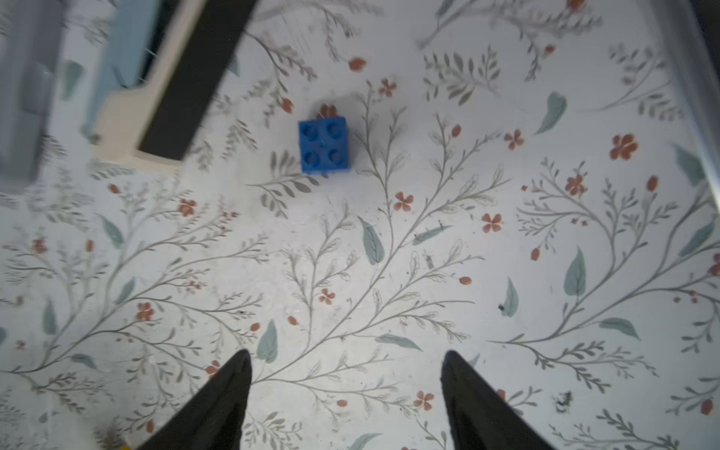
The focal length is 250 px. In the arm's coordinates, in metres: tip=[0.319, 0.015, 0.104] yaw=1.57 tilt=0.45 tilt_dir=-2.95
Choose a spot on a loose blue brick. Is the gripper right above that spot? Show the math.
Loose blue brick: pixel (323, 144)
Going straight down, the gripper lands at: (362, 289)
Gap right in the image ~ -0.024 m
Gap up in the image ~ 0.095 m
Image right, in the arm's axes = (cos(yaw), sin(yaw)) = (cos(1.57), sin(1.57)) = (0.001, 1.000)
Image up, in the arm's axes = (-sin(yaw), cos(yaw)) = (-1.000, 0.001)
Move = gap right * image right + gap up * image up = -0.024 * (0.001, 1.000) + 0.095 * (-1.000, 0.001) = (-0.095, -0.024) m
Goal = tip + move = (0.319, 0.015) + (-0.095, -0.024) = (0.224, -0.009) m
Distance to move = sqrt((-0.095)**2 + (-0.024)**2) = 0.098 m
Lined up (within 0.02 m)? 0.098 >= 0.02, so no
